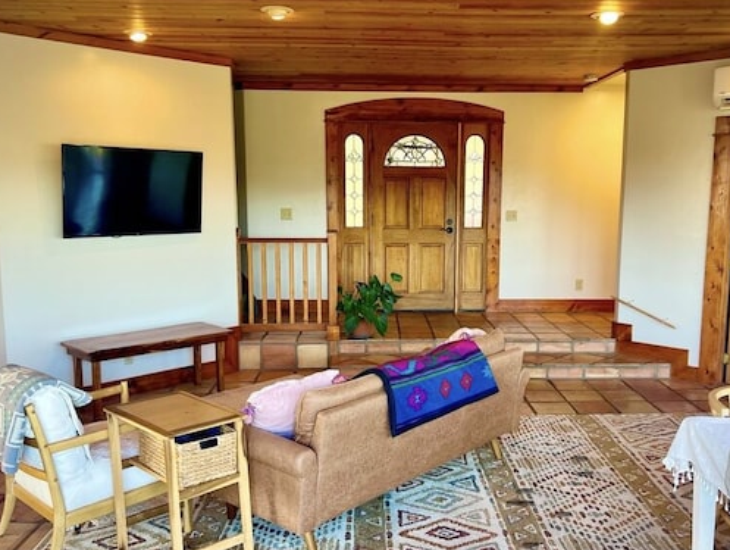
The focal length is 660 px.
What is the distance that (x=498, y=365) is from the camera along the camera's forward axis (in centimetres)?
364

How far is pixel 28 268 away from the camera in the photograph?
185 inches

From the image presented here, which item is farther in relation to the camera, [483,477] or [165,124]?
[165,124]

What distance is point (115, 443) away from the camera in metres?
2.82

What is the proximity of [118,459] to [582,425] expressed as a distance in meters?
3.06

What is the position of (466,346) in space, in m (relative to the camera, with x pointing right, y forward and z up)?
(0.54, 3.48, -0.38)

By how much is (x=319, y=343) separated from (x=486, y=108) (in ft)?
10.5

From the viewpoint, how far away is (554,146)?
7274 mm

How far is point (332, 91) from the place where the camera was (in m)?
7.10

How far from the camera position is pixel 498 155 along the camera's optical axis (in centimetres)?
726

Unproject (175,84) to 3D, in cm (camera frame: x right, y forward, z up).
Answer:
(-152, 544, 153)

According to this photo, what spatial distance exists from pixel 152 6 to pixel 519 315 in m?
4.78

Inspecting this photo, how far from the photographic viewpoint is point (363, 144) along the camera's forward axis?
7262 mm

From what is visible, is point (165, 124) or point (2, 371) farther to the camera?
point (165, 124)

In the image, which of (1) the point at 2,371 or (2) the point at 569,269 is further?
(2) the point at 569,269

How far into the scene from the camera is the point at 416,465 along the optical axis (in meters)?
3.20

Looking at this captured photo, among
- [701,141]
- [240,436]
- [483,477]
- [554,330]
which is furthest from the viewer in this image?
[554,330]

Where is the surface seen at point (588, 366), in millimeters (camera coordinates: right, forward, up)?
(1948, 5684, -801)

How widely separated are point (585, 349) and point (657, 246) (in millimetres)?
1123

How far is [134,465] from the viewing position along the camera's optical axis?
2.86 m

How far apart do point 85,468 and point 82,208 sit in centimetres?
253

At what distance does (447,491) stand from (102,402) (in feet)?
9.32

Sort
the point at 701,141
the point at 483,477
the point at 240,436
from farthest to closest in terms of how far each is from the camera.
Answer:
the point at 701,141, the point at 483,477, the point at 240,436
